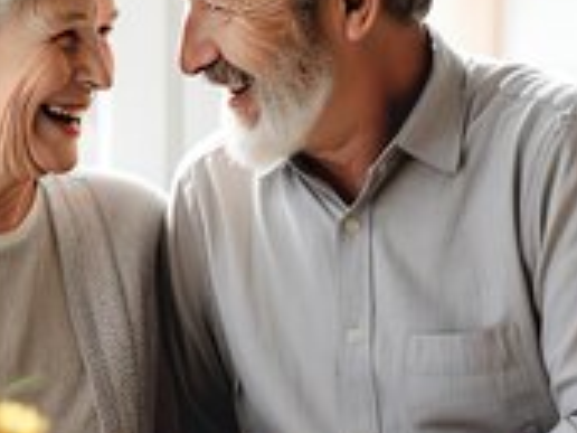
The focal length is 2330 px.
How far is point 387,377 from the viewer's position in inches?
87.3

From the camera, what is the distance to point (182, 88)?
3.00 m

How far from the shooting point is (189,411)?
236cm

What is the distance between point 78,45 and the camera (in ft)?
7.30

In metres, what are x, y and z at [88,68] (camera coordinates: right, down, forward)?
(-0.19, -0.14, 2.22)

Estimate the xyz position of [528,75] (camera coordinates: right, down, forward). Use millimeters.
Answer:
(231, -137, 2277)

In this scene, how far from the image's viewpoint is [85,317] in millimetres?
2181

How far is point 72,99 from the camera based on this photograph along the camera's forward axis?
2.21 meters

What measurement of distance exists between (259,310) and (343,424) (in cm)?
14

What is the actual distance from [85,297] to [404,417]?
319 mm

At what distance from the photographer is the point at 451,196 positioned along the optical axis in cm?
222

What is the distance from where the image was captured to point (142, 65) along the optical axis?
2962 millimetres

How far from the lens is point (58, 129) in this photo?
221 centimetres

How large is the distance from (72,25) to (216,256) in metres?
0.28

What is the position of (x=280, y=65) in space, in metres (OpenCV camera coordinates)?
(-0.01, -0.15, 2.24)

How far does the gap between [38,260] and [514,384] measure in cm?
46

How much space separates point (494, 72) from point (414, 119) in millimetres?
114

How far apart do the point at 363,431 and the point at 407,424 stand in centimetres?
4
